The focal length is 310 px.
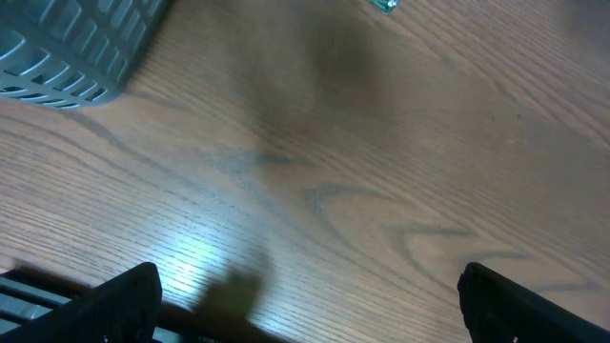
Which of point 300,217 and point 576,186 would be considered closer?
point 300,217

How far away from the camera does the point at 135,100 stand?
1.014ft

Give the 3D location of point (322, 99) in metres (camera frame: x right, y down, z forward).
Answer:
(0.018, -0.082, 0.350)

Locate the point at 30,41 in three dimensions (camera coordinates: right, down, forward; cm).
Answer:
(-14.3, -6.8, 15.9)

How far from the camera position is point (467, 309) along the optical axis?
91mm

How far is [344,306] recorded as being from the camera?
0.35 meters

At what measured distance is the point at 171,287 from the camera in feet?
1.01

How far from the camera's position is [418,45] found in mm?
378

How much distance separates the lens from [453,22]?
389mm

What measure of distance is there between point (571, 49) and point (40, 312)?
0.69 meters

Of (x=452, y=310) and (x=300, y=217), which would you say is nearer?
(x=300, y=217)

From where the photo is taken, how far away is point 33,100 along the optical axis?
0.22 meters

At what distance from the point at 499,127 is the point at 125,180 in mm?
445

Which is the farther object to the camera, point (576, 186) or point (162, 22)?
point (576, 186)

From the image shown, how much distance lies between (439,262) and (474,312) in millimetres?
314

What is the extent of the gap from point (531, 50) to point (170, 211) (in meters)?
0.50

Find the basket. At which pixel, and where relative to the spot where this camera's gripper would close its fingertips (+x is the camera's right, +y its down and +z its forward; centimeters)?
[67, 48], offset (-14.5, -10.9, 9.1)

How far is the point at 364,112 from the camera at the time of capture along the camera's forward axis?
1.180ft
